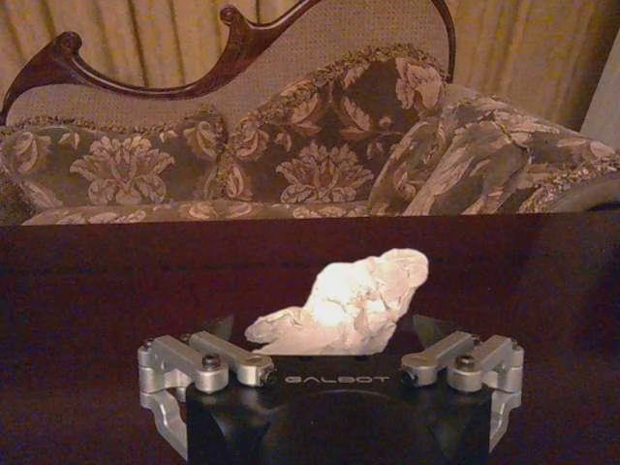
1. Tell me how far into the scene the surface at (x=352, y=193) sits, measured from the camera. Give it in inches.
48.7 in
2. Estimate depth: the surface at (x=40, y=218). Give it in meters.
1.183 m
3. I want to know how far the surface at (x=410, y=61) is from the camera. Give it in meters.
1.150 m
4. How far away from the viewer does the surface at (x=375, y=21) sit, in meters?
1.275 m
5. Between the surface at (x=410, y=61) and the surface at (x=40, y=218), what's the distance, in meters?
1.251 m
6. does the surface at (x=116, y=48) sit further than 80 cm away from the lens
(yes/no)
yes
